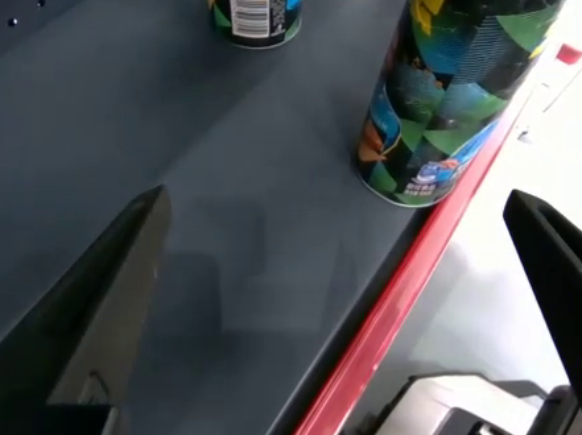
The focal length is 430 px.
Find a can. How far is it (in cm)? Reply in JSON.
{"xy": [469, 41], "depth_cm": 15.9}
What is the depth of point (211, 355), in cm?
21.5
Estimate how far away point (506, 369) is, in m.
1.078
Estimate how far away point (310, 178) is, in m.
0.266
